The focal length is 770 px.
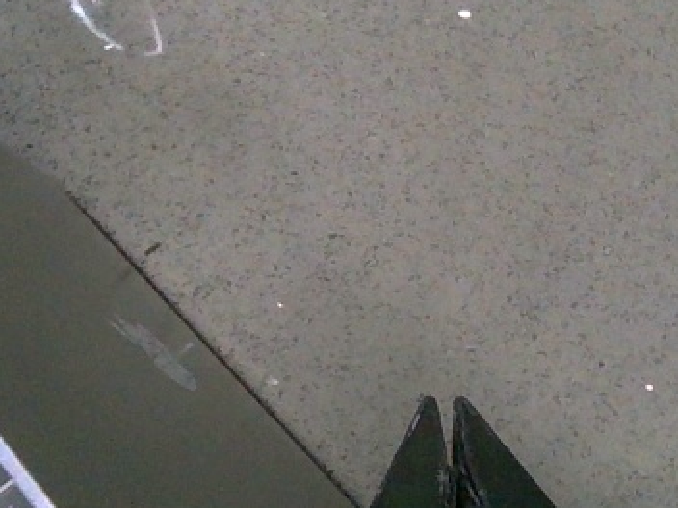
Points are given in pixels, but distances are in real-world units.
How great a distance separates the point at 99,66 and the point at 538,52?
0.243 m

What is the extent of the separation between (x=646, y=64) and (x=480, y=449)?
40.6cm

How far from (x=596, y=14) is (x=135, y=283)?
312mm

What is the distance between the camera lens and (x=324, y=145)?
1.286ft

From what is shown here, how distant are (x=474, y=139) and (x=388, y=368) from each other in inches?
5.42

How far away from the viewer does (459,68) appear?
1.394ft

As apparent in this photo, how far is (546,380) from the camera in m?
0.332

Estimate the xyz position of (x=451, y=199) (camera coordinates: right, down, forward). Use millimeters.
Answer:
(56, -27, 379)

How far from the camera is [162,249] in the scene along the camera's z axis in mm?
356

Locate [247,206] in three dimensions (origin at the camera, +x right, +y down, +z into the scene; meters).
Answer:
(-0.044, -0.023, 0.371)

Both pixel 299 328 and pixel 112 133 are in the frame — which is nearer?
pixel 299 328

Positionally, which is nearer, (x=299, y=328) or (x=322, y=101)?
(x=299, y=328)

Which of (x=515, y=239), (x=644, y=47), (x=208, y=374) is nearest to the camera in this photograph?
(x=208, y=374)

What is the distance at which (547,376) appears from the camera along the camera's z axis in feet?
1.092

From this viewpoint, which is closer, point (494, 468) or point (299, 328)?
point (494, 468)

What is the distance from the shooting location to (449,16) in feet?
1.460

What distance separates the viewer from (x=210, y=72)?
0.413 metres

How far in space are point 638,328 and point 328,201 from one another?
15.7cm

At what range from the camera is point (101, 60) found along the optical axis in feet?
1.355

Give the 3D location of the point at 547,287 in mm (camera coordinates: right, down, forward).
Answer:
(98, 16, 356)

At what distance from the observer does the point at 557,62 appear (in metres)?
0.430

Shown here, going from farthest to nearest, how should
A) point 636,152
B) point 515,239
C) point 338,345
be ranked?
1. point 636,152
2. point 515,239
3. point 338,345

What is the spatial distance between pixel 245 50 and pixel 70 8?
0.103m
